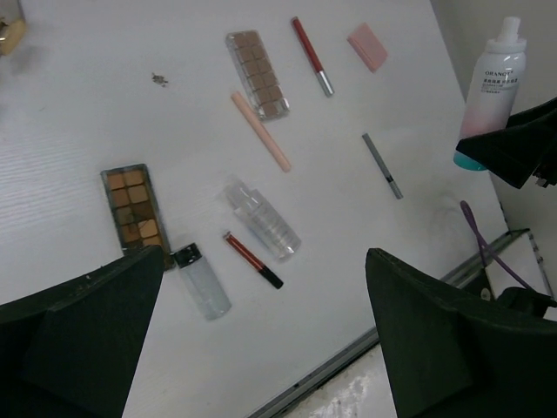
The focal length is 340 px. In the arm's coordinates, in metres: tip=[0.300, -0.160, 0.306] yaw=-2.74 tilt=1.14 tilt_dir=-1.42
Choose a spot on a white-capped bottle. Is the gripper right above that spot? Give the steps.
White-capped bottle: pixel (499, 69)
Where the gripper would land: (153, 270)
Error right in the picture ≈ 0.263 m
Error up in the picture ≈ 0.189 m
Picture right, in the arm's axes = (cos(yaw), sin(yaw)) = (cos(-2.74), sin(-2.74)) = (-0.920, -0.391)
Picture up, in the arm's axes = (-sin(yaw), cos(yaw)) = (0.391, -0.920)
Move = error right × picture right + error up × picture up = 0.263 × (-0.920, -0.391) + 0.189 × (0.391, -0.920) = (-0.168, -0.277) m
Target = tip + move = (0.300, -0.160) + (-0.168, -0.277) = (0.132, -0.437) m
Length of the move = √((-0.168)² + (-0.277)²) = 0.324 m
Lined up (within 0.02 m)? 0.324 ≥ 0.02, so no
